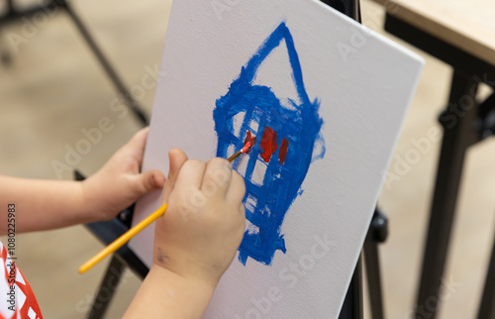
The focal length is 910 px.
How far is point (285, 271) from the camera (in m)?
0.690
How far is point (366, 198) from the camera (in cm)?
61.9
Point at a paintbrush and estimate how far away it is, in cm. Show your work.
Position in the image: (150, 218)
Edge pixels: (79, 271), (255, 137)
Size in the image = √((255 - 79)² + (271 - 137)²) = 221 px
Physical size ≈ 16.0 cm
Distance = focal length · physical size / size in the image = 910 · 16.0 / 221 = 65.9 cm
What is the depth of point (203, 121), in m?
0.728
